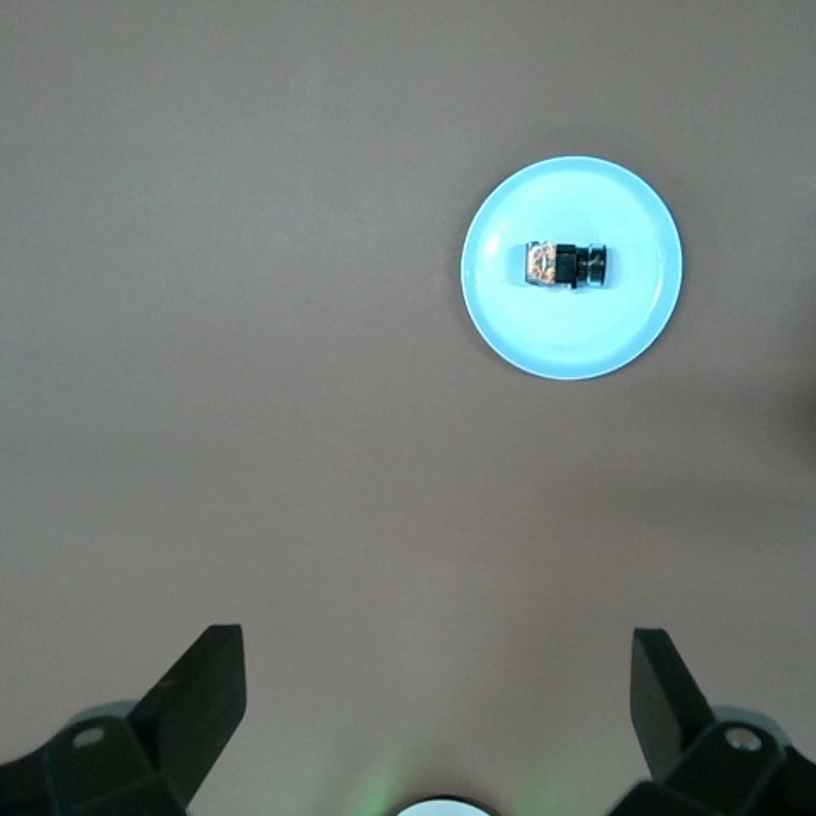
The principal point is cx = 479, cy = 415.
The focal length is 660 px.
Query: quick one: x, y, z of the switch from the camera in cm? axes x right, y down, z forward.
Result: 6.9, -12.3, 54.3
